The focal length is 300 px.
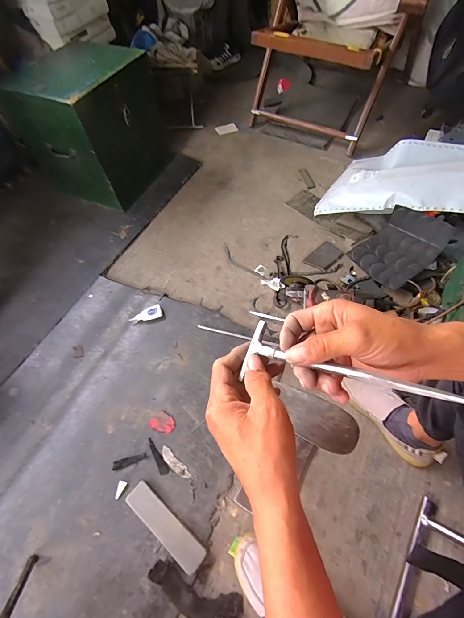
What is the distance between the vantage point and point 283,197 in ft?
3.55

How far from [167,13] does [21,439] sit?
5.115 ft

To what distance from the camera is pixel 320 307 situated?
0.30m

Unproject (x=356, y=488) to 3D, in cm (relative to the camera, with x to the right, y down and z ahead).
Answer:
(25.9, 36.8, 63.0)

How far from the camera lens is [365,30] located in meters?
0.93

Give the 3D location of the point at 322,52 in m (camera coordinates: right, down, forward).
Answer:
(0.286, -0.806, 0.901)

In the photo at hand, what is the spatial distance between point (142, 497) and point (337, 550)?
0.39 metres

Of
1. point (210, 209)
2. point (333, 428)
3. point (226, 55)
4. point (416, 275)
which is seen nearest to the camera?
point (333, 428)

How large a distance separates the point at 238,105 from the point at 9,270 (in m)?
1.06

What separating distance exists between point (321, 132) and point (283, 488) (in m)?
1.27

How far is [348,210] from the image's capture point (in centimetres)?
94.5

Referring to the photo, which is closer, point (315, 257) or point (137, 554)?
point (137, 554)

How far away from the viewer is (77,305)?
877 millimetres

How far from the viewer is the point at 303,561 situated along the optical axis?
22.4 centimetres

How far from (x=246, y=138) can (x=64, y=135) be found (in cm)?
67.0

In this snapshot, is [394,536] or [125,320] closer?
[394,536]

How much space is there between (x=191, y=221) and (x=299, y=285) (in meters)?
0.46

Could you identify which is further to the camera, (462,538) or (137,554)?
(137,554)

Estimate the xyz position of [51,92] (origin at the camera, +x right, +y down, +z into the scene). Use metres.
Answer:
(-0.447, -0.542, 0.756)

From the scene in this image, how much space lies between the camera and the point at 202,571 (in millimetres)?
585

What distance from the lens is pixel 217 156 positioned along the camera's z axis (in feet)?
3.84

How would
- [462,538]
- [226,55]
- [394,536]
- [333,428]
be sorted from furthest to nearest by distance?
[226,55] > [394,536] > [462,538] > [333,428]

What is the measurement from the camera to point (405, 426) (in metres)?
0.58
